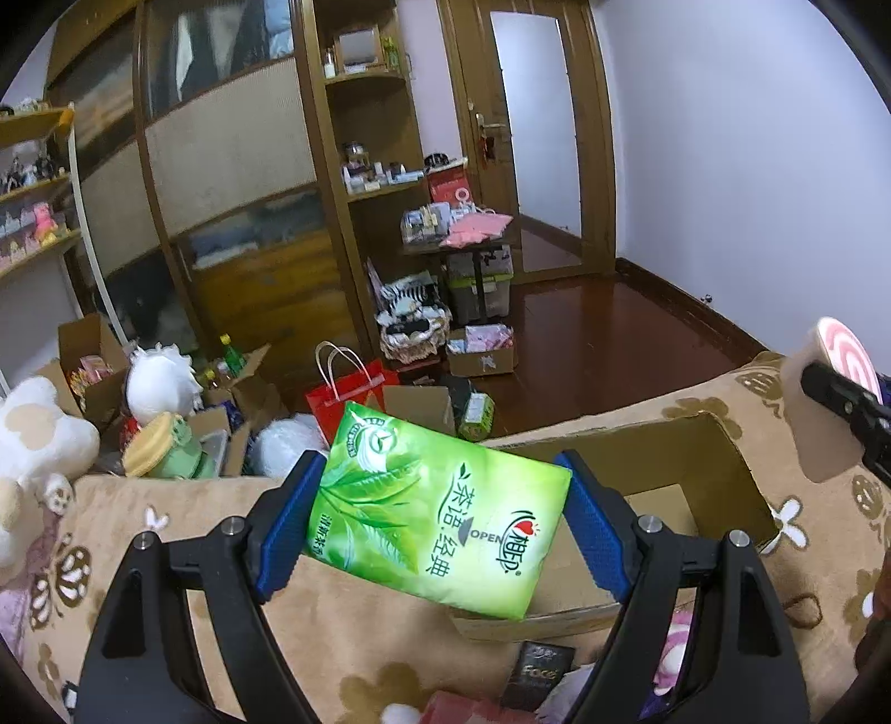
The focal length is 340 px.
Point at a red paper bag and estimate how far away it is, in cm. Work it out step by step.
Position in the image: (329, 398)
Edge pixels: (308, 404), (380, 360)
Size in the image = sqrt((380 - 308)**2 + (404 - 360)**2) = 84 px
Physical size ~ 22.3 cm
Distance from the camera = focal length * physical size / size in the image = 340 * 22.3 / 84 = 90.3 cm
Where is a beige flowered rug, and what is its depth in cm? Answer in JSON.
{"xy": [391, 647], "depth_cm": 22.6}
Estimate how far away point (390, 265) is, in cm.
139.5
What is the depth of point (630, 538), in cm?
6.6
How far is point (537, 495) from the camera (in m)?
0.092
